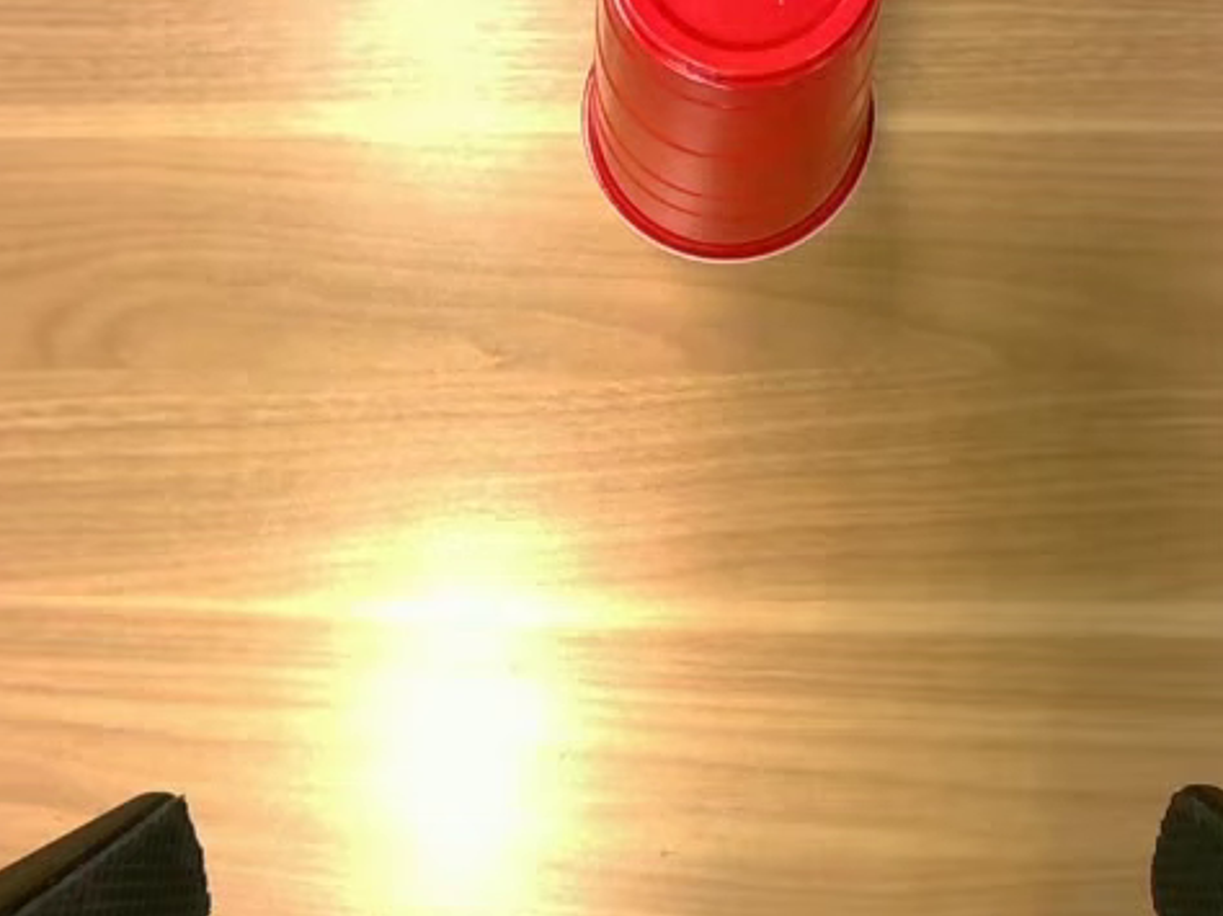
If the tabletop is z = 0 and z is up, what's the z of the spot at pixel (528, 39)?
Around 0 mm

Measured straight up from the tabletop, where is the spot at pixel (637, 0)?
Around 112 mm

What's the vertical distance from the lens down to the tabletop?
Around 339 mm

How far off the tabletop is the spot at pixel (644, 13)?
Around 111 mm

